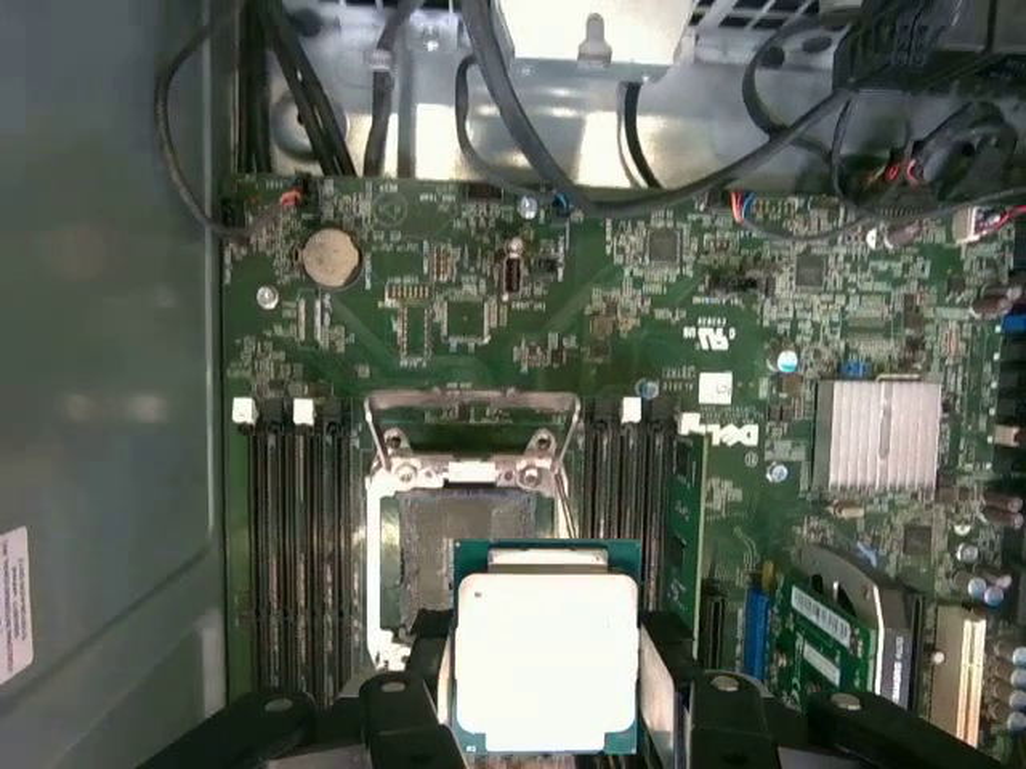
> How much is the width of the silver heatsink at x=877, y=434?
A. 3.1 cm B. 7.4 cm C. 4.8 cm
C
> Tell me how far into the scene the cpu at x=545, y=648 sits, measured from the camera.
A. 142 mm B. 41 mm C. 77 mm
A
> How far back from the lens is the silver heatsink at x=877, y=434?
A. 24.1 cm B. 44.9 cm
A
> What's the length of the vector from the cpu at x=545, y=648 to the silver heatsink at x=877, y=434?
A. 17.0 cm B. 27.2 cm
A
